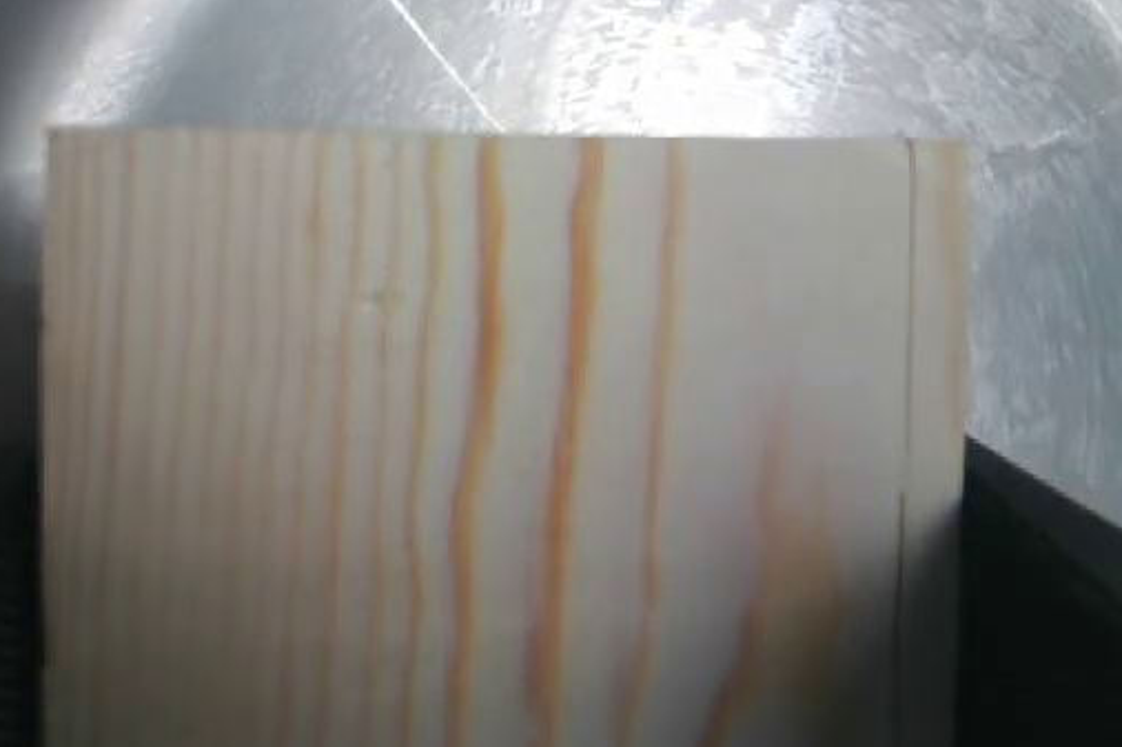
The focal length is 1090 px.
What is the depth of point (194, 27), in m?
0.18
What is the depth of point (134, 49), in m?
0.18
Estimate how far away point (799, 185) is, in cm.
8.7
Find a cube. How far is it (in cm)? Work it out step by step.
Location: (486, 482)
Edge pixels: (43, 468), (961, 468)
Span in the image = 961 - 43 = 918 px
Actual span ≈ 7.4 cm
Depth = focal length * actual span / span in the image = 1090 * 7.4 / 918 = 8.8 cm
